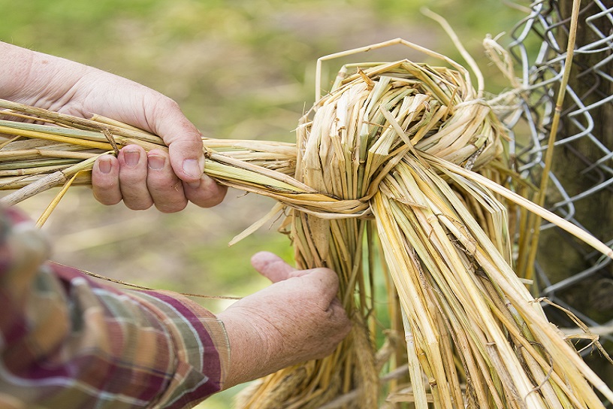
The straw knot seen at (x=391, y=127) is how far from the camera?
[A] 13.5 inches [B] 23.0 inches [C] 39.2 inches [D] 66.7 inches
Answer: [C] 39.2 inches
